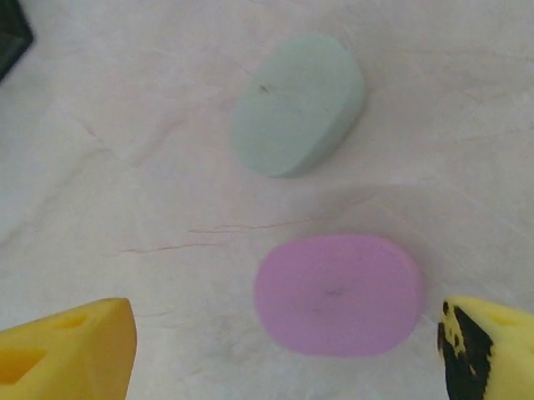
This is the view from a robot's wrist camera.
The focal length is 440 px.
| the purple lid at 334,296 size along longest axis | 0.06 m |
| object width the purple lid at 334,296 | 0.04 m |
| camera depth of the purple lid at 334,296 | 0.15 m |
